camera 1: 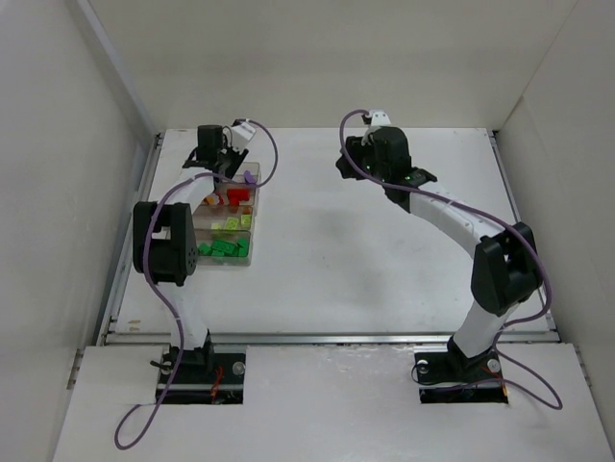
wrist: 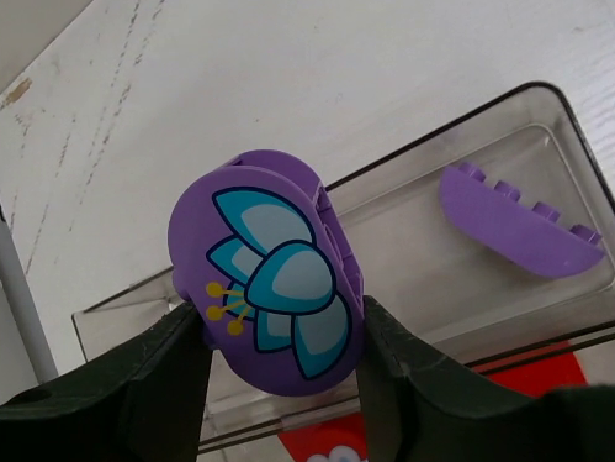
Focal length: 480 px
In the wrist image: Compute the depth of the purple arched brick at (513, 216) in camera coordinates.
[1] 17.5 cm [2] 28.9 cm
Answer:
1
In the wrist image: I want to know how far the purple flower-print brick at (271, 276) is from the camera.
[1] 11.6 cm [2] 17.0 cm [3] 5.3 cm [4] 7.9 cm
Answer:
1
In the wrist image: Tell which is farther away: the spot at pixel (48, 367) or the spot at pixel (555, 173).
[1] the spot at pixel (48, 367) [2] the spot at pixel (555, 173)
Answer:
1
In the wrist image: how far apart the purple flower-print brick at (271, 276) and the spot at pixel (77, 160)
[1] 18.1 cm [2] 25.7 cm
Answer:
2
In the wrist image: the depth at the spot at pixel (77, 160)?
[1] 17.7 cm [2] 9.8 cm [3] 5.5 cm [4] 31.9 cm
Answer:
4
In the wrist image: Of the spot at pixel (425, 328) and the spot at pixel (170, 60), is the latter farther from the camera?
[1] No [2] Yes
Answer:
2
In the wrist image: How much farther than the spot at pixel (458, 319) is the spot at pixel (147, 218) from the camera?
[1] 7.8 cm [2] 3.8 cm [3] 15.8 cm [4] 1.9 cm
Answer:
1
